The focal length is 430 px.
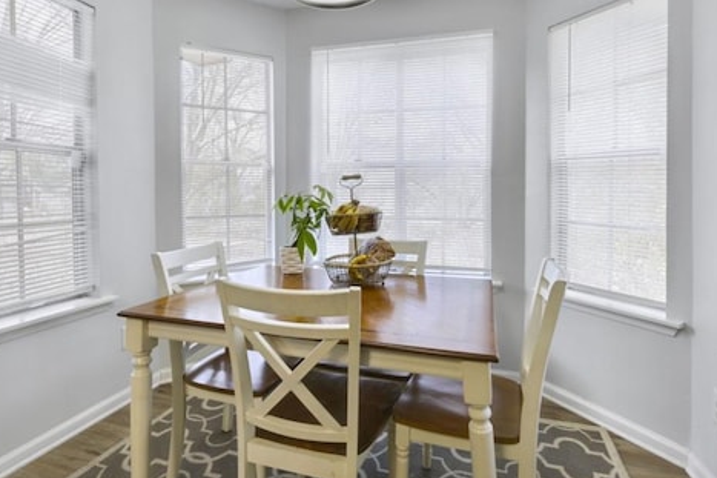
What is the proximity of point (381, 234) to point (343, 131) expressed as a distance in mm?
795

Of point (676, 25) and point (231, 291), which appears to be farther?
point (676, 25)

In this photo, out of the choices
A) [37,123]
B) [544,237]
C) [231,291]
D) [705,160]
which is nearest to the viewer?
[231,291]

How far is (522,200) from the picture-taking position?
269 cm

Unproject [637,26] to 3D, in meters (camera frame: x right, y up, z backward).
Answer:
(1.41, 1.07, -2.03)

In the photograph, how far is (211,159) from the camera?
2.94 meters

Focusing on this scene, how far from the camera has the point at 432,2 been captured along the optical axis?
2.75 m

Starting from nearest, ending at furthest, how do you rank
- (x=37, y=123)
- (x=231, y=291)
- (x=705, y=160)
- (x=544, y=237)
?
(x=231, y=291) → (x=705, y=160) → (x=37, y=123) → (x=544, y=237)

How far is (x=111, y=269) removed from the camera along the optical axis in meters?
2.48

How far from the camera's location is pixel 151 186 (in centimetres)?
270

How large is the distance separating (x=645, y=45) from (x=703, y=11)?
1.01ft

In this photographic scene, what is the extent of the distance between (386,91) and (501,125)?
822 millimetres

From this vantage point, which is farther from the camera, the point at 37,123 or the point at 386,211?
the point at 386,211

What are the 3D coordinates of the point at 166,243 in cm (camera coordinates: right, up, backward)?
(-123, -2, -281)

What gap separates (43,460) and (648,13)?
3558 mm

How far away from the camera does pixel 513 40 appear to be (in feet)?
8.56

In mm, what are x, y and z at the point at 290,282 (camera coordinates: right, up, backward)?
(-305, -189, -1981)

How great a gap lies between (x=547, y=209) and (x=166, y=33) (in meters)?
2.65

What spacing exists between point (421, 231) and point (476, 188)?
48 centimetres

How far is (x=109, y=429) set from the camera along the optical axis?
7.66 ft

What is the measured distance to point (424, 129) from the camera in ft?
9.40

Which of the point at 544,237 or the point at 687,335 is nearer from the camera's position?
the point at 687,335

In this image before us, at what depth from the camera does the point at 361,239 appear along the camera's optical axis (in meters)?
3.19
